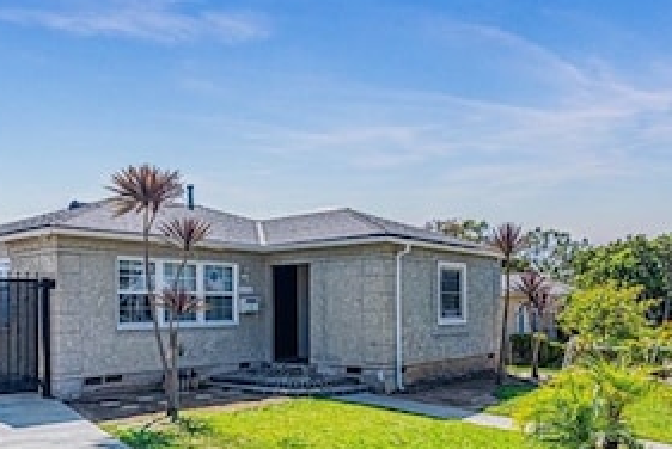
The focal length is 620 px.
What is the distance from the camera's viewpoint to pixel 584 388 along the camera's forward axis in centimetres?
686

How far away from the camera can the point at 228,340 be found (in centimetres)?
1442

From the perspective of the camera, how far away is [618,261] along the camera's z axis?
124ft

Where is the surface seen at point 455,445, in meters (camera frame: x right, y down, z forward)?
(1.61, 3.10, 8.50)

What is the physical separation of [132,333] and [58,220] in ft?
9.11

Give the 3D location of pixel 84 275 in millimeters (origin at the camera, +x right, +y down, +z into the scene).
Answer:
(-5036, 1051, 11863)

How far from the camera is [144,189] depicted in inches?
407

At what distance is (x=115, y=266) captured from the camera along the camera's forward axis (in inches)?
492

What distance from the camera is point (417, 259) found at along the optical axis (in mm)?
14910

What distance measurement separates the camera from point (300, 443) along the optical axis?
812cm

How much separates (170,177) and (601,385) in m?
7.17

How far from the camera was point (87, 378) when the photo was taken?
38.3 ft

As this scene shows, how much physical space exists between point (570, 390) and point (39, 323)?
9.63m

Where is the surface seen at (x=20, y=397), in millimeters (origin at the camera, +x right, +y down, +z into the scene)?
(-6168, 3371, 11149)

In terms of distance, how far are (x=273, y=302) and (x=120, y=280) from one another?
4.37 m

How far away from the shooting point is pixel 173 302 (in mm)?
10999
